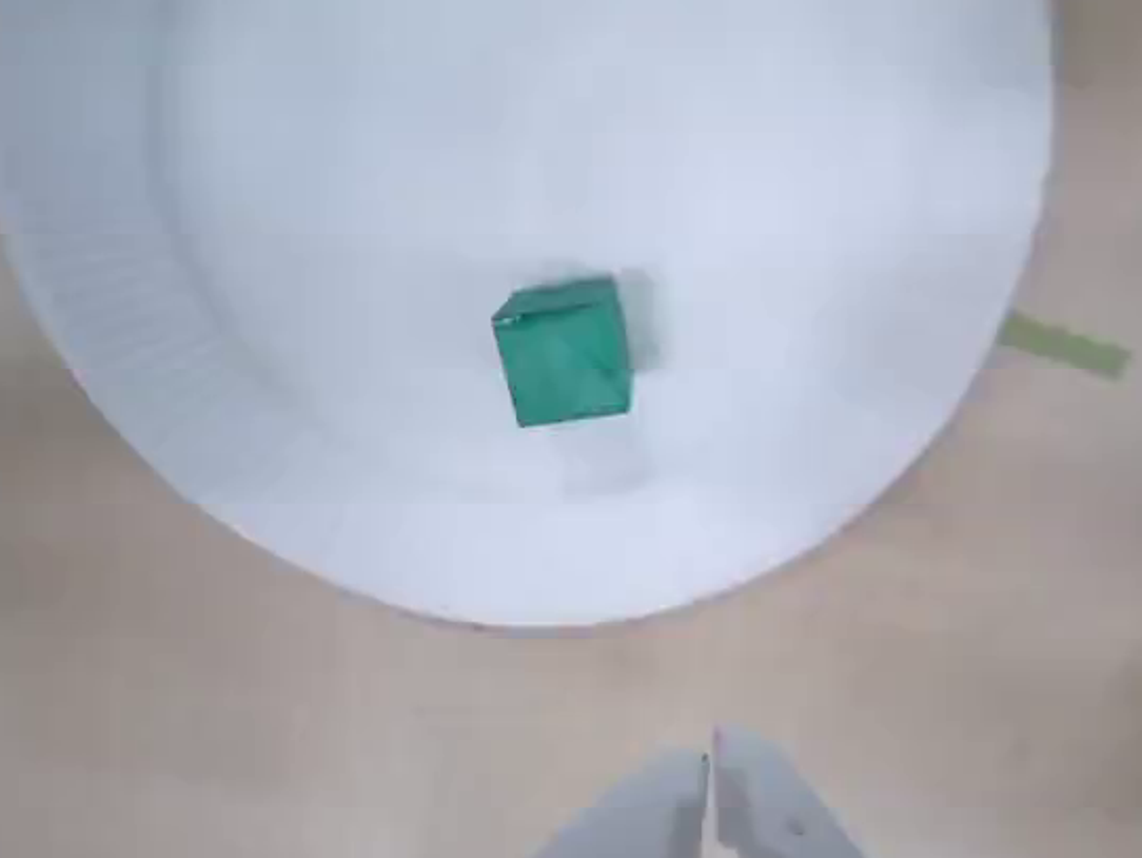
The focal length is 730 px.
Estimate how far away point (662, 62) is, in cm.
12.2
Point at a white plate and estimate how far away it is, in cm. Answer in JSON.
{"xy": [234, 418], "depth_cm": 14.8}
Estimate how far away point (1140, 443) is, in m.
0.14
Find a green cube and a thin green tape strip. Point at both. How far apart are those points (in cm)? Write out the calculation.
Green cube: pixel (563, 351), depth: about 12.0 cm
Thin green tape strip: pixel (1067, 346), depth: about 13.4 cm
Gap in the image plane: about 9.2 cm
Depth gap = 13.4 - 12.0 = 1.4 cm
Straight-line distance = sqrt(gap in the image plane^2 + depth gap^2) = sqrt(9.2^2 + 1.4^2) = 9.3 cm
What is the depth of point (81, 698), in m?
0.19
